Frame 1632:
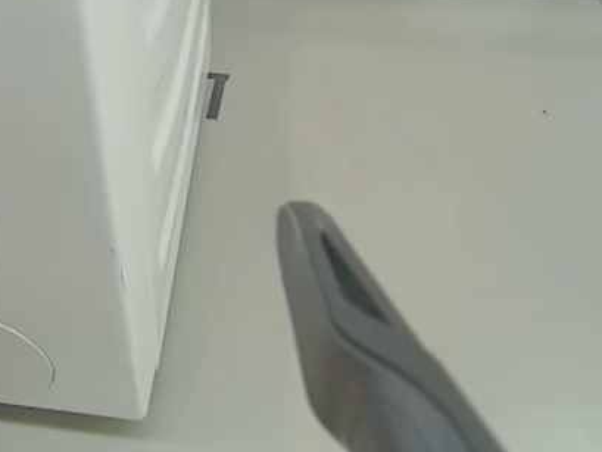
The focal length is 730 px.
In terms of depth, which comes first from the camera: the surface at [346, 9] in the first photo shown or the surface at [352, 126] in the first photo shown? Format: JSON {"estimate": "surface at [352, 126] in the first photo shown"}
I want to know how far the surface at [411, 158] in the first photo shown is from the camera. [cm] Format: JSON {"estimate_cm": 70.8}
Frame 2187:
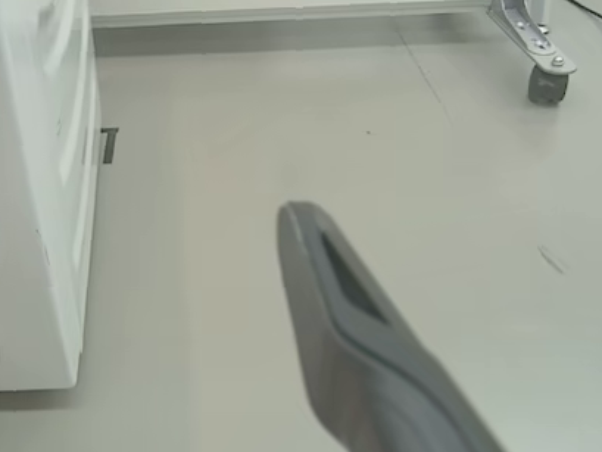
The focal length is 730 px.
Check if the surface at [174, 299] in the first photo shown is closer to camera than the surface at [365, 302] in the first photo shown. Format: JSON {"estimate": false}
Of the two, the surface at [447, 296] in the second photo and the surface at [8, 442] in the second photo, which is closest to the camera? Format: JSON {"estimate": "surface at [8, 442] in the second photo"}
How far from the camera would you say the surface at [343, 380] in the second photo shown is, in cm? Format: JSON {"estimate_cm": 8.5}
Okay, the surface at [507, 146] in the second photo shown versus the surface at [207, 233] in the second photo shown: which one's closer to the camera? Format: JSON {"estimate": "surface at [207, 233] in the second photo shown"}
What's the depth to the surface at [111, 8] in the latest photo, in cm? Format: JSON {"estimate_cm": 97.1}
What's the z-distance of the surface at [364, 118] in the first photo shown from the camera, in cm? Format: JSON {"estimate_cm": 74.2}
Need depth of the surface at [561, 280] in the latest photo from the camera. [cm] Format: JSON {"estimate_cm": 75.6}
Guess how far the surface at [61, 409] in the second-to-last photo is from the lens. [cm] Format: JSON {"estimate_cm": 48.3}
